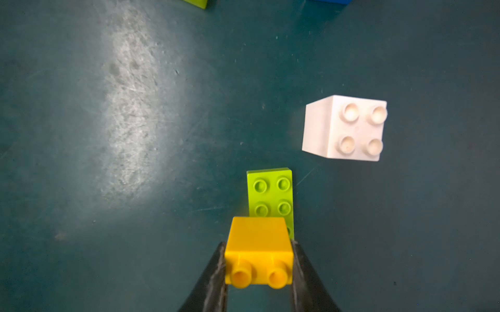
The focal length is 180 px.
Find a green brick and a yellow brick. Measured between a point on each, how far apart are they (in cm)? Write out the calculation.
Green brick: pixel (269, 182), depth ≈ 12.2 cm
Yellow brick: pixel (259, 252), depth ≈ 8.0 cm
Difference across the image ≈ 2.5 cm
Depth difference = 12.2 - 8.0 = 4.2 cm
Total distance = √(difference across the image² + depth difference²) = √(2.5² + 4.2²) = 4.9 cm
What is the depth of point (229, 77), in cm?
12.7
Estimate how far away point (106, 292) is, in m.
0.13
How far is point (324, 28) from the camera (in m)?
0.13
